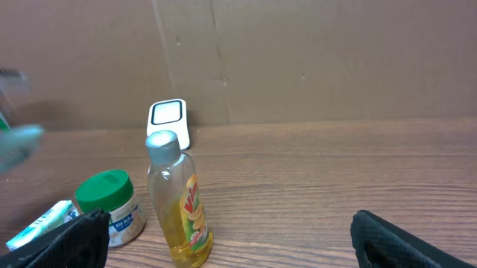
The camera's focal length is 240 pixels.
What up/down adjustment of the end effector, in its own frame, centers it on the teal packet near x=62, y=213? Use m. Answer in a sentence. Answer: The up/down offset of the teal packet near x=62, y=213 from the tool axis, in the gripper frame, is 0.142m down.
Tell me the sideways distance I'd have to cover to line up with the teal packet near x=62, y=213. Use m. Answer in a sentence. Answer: The TCP must translate sideways to align with the teal packet near x=62, y=213, by 0.217m left.
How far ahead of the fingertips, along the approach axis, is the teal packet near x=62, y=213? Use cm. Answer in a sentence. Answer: The gripper's remaining advance to be level with the teal packet near x=62, y=213 is 15.5cm.
